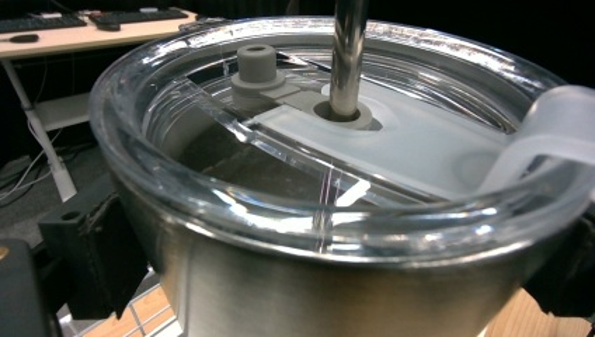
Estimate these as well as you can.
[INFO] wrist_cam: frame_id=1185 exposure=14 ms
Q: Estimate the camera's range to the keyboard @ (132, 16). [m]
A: ~1.44 meters
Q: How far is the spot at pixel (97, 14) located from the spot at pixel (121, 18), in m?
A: ~0.14 meters
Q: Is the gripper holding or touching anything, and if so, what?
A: The dark pads on both sides appear to be gripping a metal tumbler with a clear lid.
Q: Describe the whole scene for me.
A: A stainless steel tumbler with a clear lid and a metal straw fills most of the view, seen from close up. Dark gripper pads sit at either side of it. Behind it, a light wooden desk with keyboards and a mouse on top stands in a dark room.
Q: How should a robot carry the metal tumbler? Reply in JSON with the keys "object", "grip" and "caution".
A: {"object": "metal tumbler", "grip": "hold the metal body firmly from both sides", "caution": "keep it upright and avoid bumping the straw, as there may be liquid inside"}
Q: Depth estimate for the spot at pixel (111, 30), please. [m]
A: ~1.25 meters
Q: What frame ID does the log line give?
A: Frame ID 1185
